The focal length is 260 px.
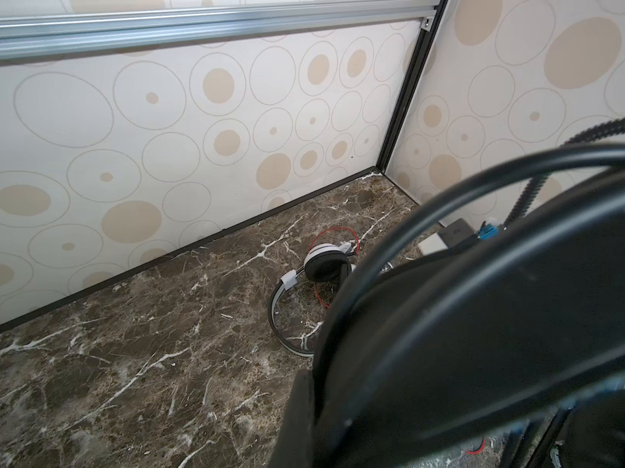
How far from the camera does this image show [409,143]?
84.3 cm

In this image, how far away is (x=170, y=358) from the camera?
50.0 centimetres

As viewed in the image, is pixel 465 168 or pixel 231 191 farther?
pixel 465 168

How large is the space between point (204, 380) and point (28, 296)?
381 millimetres

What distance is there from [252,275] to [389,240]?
57.5 centimetres

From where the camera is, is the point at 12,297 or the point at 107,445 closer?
the point at 107,445

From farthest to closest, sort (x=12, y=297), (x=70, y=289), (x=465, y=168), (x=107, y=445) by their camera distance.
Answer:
(x=465, y=168) > (x=70, y=289) > (x=12, y=297) > (x=107, y=445)

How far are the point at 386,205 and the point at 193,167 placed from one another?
53.8 centimetres

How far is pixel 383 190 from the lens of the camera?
0.842 metres

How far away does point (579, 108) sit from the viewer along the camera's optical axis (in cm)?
49.7

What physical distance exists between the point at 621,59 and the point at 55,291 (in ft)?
3.710

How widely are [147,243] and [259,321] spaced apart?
0.309m

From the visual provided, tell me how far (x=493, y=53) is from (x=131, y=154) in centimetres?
77.6

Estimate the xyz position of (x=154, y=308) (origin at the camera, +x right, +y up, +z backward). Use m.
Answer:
(-0.325, -0.144, -0.554)

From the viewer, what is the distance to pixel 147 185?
527 millimetres

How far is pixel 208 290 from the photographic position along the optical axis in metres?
0.588

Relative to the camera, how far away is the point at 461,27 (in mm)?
610

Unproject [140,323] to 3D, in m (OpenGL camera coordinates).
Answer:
(-0.340, -0.166, -0.533)

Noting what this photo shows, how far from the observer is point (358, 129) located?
77.8 centimetres

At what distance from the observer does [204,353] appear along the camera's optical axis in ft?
1.677

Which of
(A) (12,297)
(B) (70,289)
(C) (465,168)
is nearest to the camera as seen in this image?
(A) (12,297)

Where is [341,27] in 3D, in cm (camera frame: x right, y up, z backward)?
(6.1, 39.9, -53.9)

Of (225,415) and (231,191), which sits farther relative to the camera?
(231,191)
